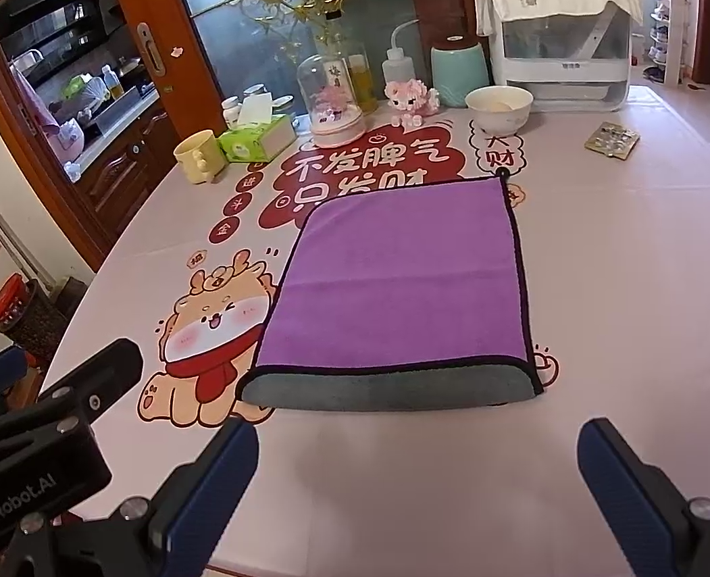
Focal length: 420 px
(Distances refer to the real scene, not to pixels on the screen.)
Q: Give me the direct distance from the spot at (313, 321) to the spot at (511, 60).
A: 545 mm
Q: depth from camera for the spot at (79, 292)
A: 1523 mm
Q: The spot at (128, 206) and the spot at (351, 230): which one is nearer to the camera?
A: the spot at (351, 230)
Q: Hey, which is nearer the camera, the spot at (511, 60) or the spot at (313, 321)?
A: the spot at (313, 321)
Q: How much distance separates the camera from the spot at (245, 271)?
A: 568 mm
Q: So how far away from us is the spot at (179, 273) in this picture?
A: 617 mm
